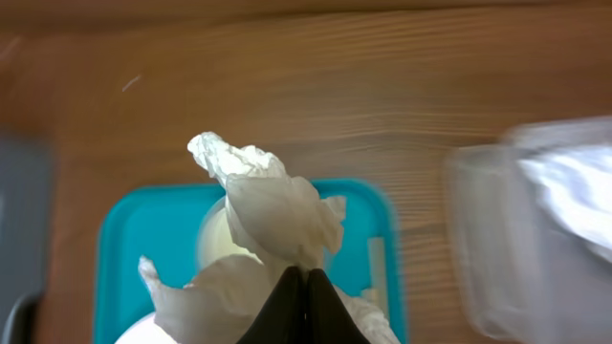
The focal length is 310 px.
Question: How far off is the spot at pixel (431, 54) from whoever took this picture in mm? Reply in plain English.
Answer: The depth is 360 mm.

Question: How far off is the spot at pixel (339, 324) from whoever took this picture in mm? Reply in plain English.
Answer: The depth is 61 mm.

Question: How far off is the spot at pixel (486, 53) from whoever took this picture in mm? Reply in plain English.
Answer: The depth is 359 mm.

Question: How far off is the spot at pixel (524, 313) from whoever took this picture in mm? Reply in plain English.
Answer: The depth is 307 mm.

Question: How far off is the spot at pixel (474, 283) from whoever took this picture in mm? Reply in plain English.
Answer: The depth is 313 mm.

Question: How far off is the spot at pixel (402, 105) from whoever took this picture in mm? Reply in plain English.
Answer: The depth is 351 mm.

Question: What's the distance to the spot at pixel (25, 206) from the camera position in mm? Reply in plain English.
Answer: Looks like 312 mm.

